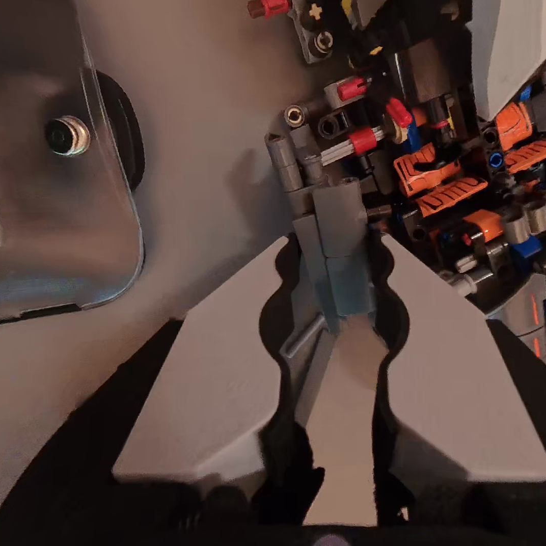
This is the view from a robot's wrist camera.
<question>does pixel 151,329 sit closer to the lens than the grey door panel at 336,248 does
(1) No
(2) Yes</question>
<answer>(1)</answer>
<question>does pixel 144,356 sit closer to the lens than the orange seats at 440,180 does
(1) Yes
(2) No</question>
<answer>(1)</answer>
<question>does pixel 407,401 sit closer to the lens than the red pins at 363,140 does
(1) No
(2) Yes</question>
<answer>(2)</answer>
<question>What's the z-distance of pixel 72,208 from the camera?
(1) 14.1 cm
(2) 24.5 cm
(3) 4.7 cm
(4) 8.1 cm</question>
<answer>(1)</answer>
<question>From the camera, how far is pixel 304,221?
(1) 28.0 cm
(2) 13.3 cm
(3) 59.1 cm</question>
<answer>(2)</answer>
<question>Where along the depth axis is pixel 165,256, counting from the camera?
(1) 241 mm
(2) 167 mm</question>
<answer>(2)</answer>
